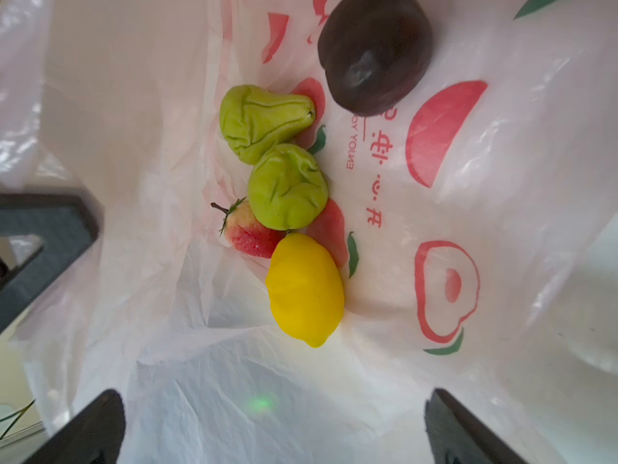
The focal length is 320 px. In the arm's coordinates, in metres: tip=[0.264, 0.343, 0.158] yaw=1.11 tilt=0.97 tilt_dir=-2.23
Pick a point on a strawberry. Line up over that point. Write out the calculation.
Strawberry: at (247, 234)
Going straight down, the gripper lands at: (495, 278)
Gap right in the image ~ -0.178 m
Gap up in the image ~ -0.018 m, after correcting for the viewing angle (in raw pixels, the point is above the landing spot)
Image right, in the arm's axes = (cos(yaw), sin(yaw)) = (cos(1.11), sin(1.11)) = (0.445, 0.896)
Image up, in the arm's axes = (-sin(yaw), cos(yaw)) = (-0.896, 0.445)
Move = gap right * image right + gap up * image up = -0.178 * (0.445, 0.896) + (-0.018) * (-0.896, 0.445) = (-0.063, -0.167) m
Target = tip + move = (0.264, 0.343) + (-0.063, -0.167) = (0.201, 0.176) m
Length of the move = sqrt((-0.063)**2 + (-0.167)**2) = 0.178 m
Lined up before moving (within 0.02 m)? 0.178 >= 0.02, so no
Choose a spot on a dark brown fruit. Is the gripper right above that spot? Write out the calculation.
Dark brown fruit: at (375, 45)
Going straight down, the gripper lands at: (495, 278)
Gap right in the image ~ -0.061 m
Gap up in the image ~ 0.110 m
Image right, in the arm's axes = (cos(yaw), sin(yaw)) = (cos(1.11), sin(1.11)) = (0.445, 0.896)
Image up, in the arm's axes = (-sin(yaw), cos(yaw)) = (-0.896, 0.445)
Move = gap right * image right + gap up * image up = -0.061 * (0.445, 0.896) + 0.110 * (-0.896, 0.445) = (-0.126, -0.006) m
Target = tip + move = (0.264, 0.343) + (-0.126, -0.006) = (0.138, 0.337) m
Length of the move = sqrt((-0.126)**2 + (-0.006)**2) = 0.126 m
Lined up (within 0.02 m)? 0.126 >= 0.02, so no
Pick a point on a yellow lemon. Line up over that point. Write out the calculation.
Yellow lemon: at (304, 289)
Going straight down, the gripper lands at: (495, 278)
Gap right in the image ~ -0.110 m
Gap up in the image ~ -0.042 m
Image right, in the arm's axes = (cos(yaw), sin(yaw)) = (cos(1.11), sin(1.11)) = (0.445, 0.896)
Image up, in the arm's axes = (-sin(yaw), cos(yaw)) = (-0.896, 0.445)
Move = gap right * image right + gap up * image up = -0.110 * (0.445, 0.896) + (-0.042) * (-0.896, 0.445) = (-0.011, -0.117) m
Target = tip + move = (0.264, 0.343) + (-0.011, -0.117) = (0.253, 0.226) m
Length of the move = sqrt((-0.011)**2 + (-0.117)**2) = 0.118 m
Lined up before moving (within 0.02 m)? 0.118 >= 0.02, so no
